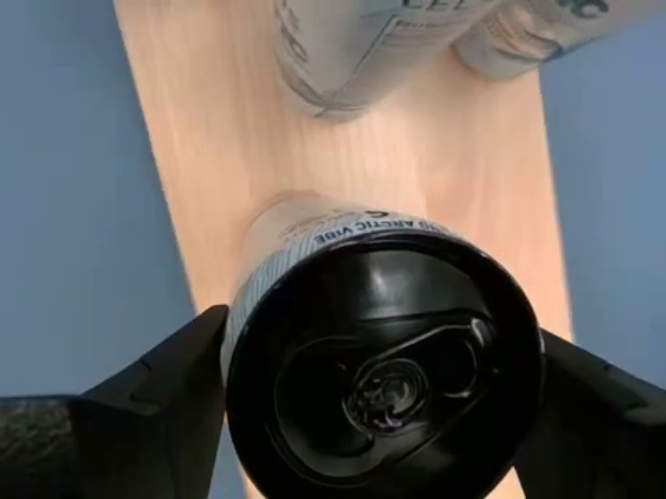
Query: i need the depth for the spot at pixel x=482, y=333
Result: 3.3 in
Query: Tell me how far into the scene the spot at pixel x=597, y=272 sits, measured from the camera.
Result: 11.5 in
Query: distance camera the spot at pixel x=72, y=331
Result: 10.4 in
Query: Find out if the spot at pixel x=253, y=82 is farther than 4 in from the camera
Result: Yes
